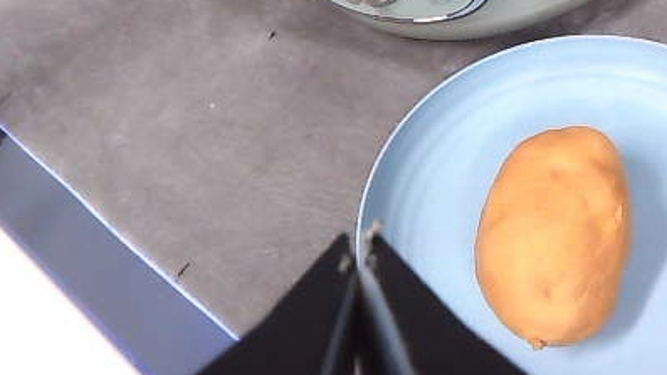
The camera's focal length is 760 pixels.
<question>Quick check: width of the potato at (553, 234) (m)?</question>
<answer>I'd put it at 0.060 m.</answer>
